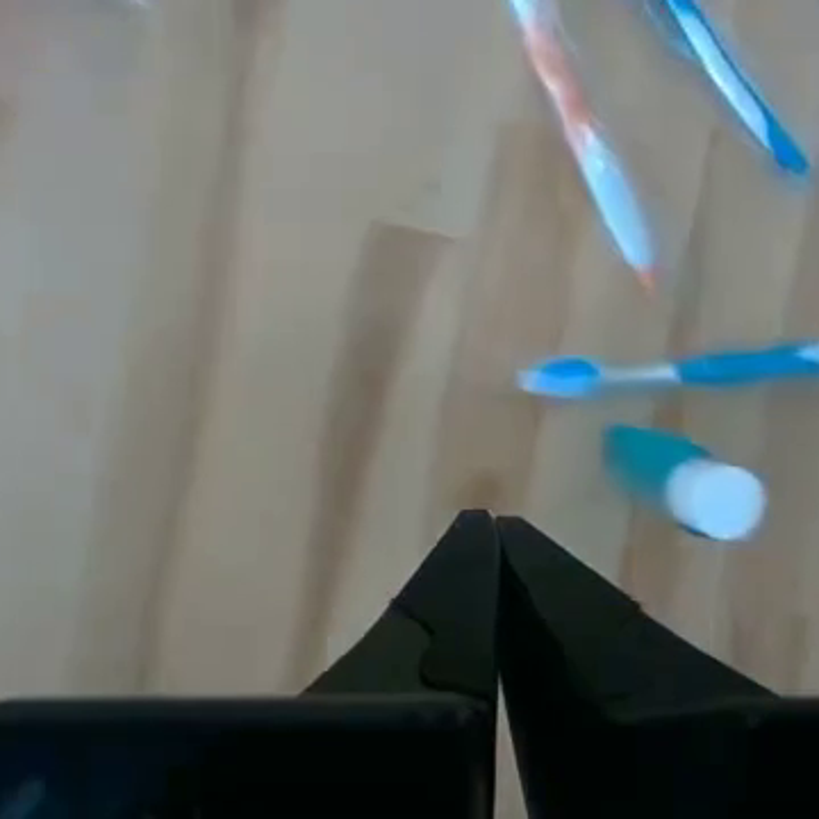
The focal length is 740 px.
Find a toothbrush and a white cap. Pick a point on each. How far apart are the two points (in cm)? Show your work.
Toothbrush: pixel (572, 376), depth: about 32.7 cm
White cap: pixel (715, 490), depth: about 24.3 cm
Offset across the image: about 5.2 cm
Depth offset = 32.7 - 24.3 = 8.4 cm
Total distance = sqrt(offset across the image^2 + depth offset^2) = sqrt(5.2^2 + 8.4^2) = 9.9 cm
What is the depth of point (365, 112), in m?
0.31
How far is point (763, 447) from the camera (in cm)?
33.9
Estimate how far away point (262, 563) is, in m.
0.32
